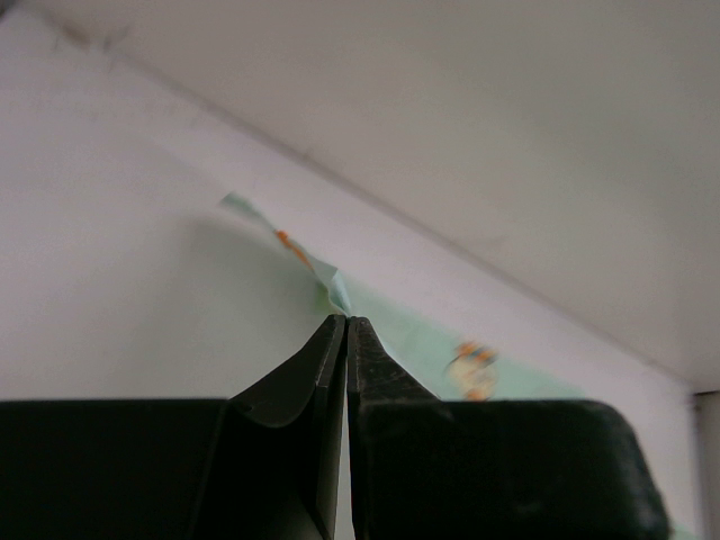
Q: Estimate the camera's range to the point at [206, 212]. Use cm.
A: approx. 47.9 cm
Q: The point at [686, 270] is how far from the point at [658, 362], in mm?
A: approx. 276 mm
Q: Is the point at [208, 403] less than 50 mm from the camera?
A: yes
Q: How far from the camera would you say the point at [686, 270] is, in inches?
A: approx. 20.8 in
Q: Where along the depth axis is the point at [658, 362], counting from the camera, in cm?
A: approx. 73.3 cm
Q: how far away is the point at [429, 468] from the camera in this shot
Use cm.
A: approx. 3.1 cm
